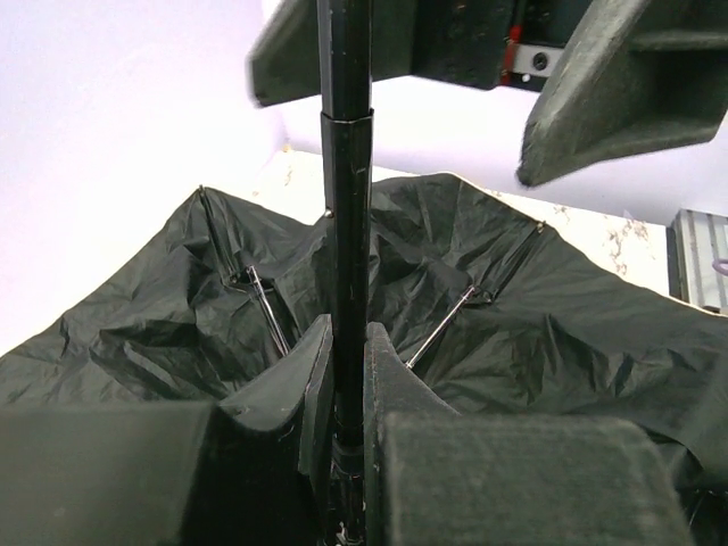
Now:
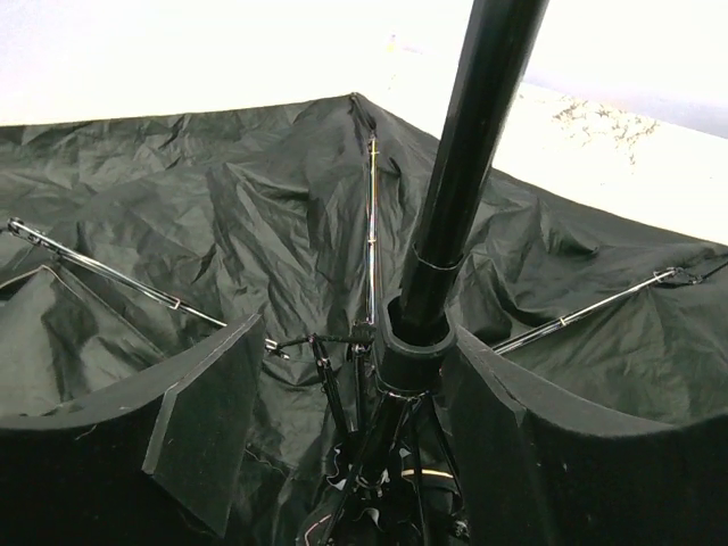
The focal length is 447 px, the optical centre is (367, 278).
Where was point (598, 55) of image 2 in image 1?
[447, 147]
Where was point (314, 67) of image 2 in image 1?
[217, 177]
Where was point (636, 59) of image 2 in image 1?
[474, 149]
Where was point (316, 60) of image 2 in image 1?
[219, 171]
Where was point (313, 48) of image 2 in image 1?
[214, 162]
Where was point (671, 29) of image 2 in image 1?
[491, 128]
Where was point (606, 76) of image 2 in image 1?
[457, 162]
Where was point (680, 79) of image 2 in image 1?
[508, 161]
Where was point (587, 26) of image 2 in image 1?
[433, 127]
